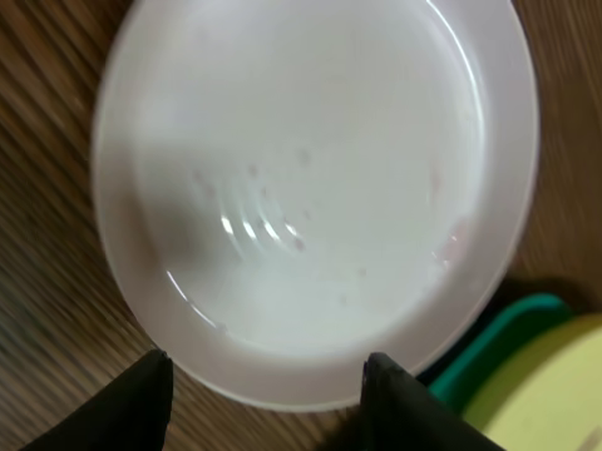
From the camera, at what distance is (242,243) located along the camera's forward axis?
6.16 inches

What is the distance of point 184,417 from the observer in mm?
160

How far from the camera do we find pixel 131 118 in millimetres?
130

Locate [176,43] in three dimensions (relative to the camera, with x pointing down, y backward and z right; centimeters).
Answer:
(-6.1, -13.2, -4.2)

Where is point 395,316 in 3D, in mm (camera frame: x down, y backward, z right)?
(42, -193, 43)

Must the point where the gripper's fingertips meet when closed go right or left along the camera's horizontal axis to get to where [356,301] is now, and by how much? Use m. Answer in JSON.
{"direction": "right", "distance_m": 0.034}

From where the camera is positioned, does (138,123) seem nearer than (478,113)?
Yes

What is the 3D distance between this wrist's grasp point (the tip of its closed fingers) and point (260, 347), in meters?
0.076

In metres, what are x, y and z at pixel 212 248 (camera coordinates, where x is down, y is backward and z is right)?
(0.009, -0.152, -0.034)

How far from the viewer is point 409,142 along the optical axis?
18.2 centimetres

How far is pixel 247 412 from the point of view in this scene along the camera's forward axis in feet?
0.571

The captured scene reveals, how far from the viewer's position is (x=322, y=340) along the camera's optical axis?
0.180 meters

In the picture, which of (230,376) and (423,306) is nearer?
(230,376)

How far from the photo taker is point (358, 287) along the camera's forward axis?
185 millimetres

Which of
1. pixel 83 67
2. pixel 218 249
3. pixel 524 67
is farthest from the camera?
pixel 524 67

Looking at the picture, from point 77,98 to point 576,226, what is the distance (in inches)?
11.02

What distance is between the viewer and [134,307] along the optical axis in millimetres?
134

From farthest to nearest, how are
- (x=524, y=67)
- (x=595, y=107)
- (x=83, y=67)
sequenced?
1. (x=595, y=107)
2. (x=524, y=67)
3. (x=83, y=67)

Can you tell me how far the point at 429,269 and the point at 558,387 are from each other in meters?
0.133

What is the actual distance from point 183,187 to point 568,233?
0.777 feet

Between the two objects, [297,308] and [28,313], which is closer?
[28,313]

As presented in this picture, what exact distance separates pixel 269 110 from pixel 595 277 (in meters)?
0.255

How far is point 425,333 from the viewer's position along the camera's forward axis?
194 mm

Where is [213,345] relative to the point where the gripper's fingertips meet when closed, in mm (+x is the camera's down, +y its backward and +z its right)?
(14, -64, -26)

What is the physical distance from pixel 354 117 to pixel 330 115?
0.011m

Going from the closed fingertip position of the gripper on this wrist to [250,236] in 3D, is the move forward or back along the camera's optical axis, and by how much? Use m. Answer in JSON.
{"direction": "forward", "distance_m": 0.063}
